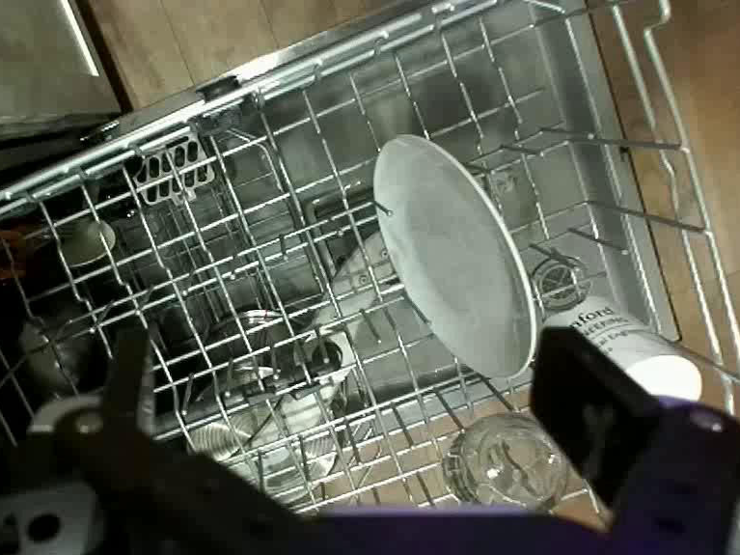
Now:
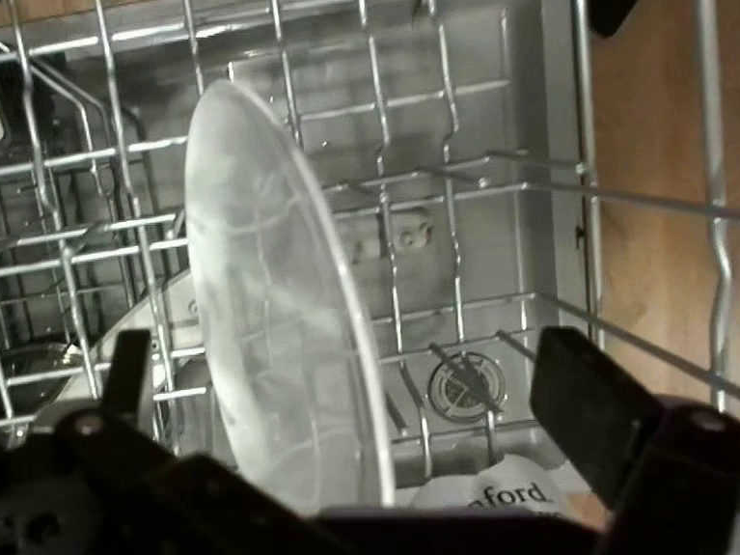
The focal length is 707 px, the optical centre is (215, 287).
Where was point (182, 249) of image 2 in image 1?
[370, 222]
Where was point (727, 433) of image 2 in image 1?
on the gripper
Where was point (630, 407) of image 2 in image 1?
on the gripper
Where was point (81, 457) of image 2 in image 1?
on the gripper
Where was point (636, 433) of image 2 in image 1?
on the gripper
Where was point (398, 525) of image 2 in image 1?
on the gripper
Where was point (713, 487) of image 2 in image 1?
on the gripper
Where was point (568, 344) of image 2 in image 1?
on the gripper
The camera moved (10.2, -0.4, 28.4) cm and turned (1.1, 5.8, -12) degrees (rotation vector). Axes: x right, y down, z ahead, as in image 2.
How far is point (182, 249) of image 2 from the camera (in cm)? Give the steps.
Same point in image 1: (370, 222)
Lens distortion: small
Without the rotation = (370, 222) rotated by (-1.1, -5.8, 12) degrees = (305, 262)
Shift in x = 305 - 182 = 123 px
Pixels from centre = 305 - 215 = 90 px
Depth = (focal length * move right - pixels from centre * move ahead) / shift = (707 * 10.2 - 90 * 28.4) / 123 = (7211.4 - 2556) / 123 = 4655.4 / 123 = 37.8 cm
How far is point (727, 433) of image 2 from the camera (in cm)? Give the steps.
Same point in image 1: it moves with the camera, so can't triangulate
Depth: about 11.3 cm
